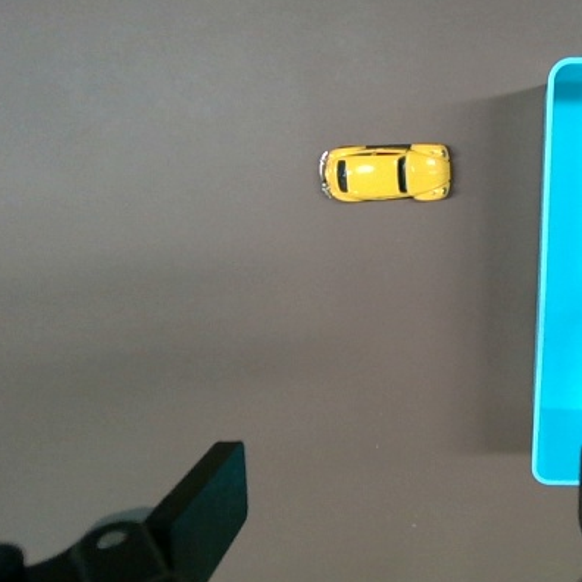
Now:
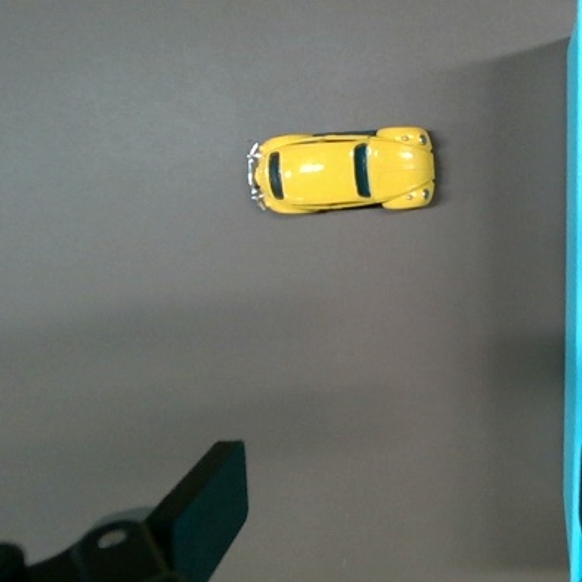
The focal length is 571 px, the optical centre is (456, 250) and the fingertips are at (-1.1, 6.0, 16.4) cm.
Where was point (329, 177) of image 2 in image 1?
[380, 178]
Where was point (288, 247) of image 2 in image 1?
[345, 224]
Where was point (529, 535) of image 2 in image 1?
[507, 429]
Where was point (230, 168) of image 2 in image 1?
[304, 167]
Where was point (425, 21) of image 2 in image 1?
[447, 68]
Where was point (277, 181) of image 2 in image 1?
[343, 180]
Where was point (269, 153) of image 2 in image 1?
[337, 160]
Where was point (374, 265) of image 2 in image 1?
[405, 238]
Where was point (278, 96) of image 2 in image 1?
[340, 116]
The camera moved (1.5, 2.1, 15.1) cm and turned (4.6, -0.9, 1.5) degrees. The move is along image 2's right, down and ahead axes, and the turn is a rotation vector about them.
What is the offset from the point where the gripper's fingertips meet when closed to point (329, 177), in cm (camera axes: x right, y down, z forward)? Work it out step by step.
Same point in image 1: (380, 178)
Lens distortion: small
With the camera's turn undone = (380, 178) rotated by (-4.6, 0.9, -1.5) degrees = (388, 226)
Parallax in x = 388 - 329 = 59 px
Pixels from centre = 388 - 456 = -68 px
Depth = (focal length * move right - pixels from centre * move ahead) / parallax = (571 * 1.5 - (-68) * 15.1) / 59 = (856.5 - (-1026.8)) / 59 = 1883.3 / 59 = 31.9 cm
Right of the camera = (x - centre x) * depth / focal length = (329 - 456) * 31.9 / 571 = -7.1 cm
Down from the camera = (y - centre y) * depth / focal length = (177 - 250) * 31.9 / 571 = -4.1 cm
From the fingertips = (right, down, depth) - fingertips = (-7.1, -4.1, 31.9) - (-1.1, 6.0, 16.4) = (-6.0, -10.1, 15.5) cm
Between the fingers? no
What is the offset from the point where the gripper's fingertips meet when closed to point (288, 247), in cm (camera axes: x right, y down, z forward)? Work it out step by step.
Same point in image 1: (345, 224)
Lens distortion: small
With the camera's turn undone = (345, 224) rotated by (-4.6, 0.9, -1.5) degrees = (354, 273)
Parallax in x = 354 - 288 = 66 px
Pixels from centre = 354 - 456 = -102 px
Depth = (focal length * move right - pixels from centre * move ahead) / parallax = (571 * 1.5 - (-102) * 15.1) / 66 = (856.5 - (-1540.2)) / 66 = 2396.7 / 66 = 36.3 cm
Right of the camera = (x - centre x) * depth / focal length = (288 - 456) * 36.3 / 571 = -10.7 cm
Down from the camera = (y - centre y) * depth / focal length = (247 - 250) * 36.3 / 571 = -0.2 cm
From the fingertips = (right, down, depth) - fingertips = (-10.7, -0.2, 36.3) - (-1.1, 6.0, 16.4) = (-9.6, -6.2, 19.9) cm
Between the fingers? no
